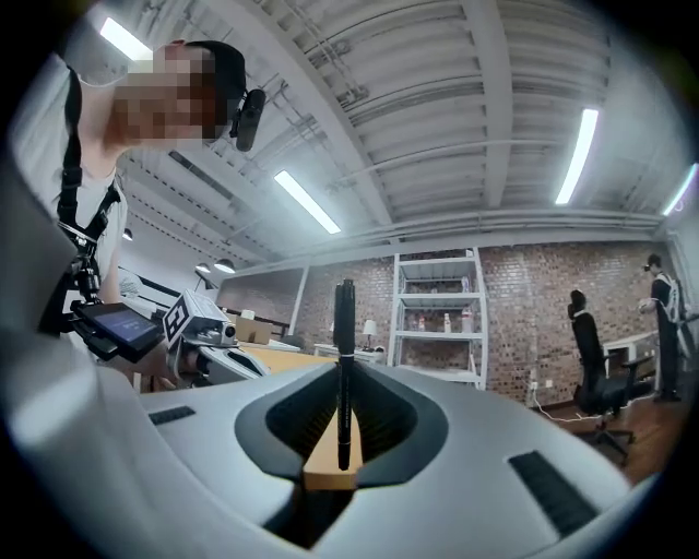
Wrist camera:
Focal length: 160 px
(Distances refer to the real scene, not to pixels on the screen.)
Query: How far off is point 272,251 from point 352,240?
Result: 268.3 cm.
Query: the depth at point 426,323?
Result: 209.8 cm.
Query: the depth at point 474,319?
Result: 175.9 cm.
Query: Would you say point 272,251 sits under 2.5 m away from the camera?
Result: No.
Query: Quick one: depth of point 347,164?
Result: 157.3 cm.
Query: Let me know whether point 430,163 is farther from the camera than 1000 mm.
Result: Yes.
